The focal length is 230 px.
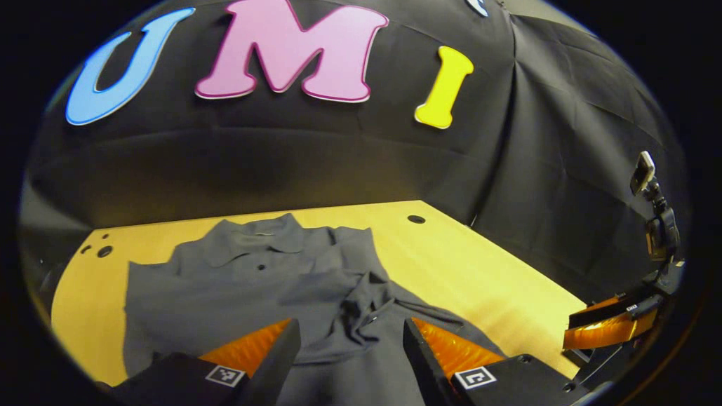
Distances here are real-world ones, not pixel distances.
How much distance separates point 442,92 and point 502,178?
0.425 metres

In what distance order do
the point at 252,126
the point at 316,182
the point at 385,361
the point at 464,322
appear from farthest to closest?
the point at 316,182 > the point at 252,126 > the point at 464,322 > the point at 385,361

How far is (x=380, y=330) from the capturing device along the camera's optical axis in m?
0.234

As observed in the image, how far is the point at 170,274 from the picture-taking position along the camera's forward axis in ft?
0.871

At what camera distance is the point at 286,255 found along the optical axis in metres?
0.387

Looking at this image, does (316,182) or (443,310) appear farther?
(316,182)

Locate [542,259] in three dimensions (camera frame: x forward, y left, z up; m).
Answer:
(0.617, -0.692, -0.218)

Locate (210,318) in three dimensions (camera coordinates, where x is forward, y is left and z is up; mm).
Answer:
(209, 199, -168)

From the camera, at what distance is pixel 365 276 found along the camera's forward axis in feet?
0.985

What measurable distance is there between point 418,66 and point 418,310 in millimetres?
588

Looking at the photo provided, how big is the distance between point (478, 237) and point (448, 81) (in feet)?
1.666

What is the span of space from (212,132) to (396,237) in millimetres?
480

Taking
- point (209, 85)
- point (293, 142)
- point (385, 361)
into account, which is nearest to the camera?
point (385, 361)

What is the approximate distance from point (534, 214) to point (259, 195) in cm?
88.4

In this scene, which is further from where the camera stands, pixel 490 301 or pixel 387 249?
pixel 387 249

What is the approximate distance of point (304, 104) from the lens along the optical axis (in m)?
0.408

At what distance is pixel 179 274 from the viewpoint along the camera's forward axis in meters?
0.274

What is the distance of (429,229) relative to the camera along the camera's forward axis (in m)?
0.582

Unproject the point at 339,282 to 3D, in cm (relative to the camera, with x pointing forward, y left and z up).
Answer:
(28.4, 2.8, -12.2)

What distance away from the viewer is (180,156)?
343mm

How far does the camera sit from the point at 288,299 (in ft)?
0.890

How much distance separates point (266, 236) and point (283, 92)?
1.088ft
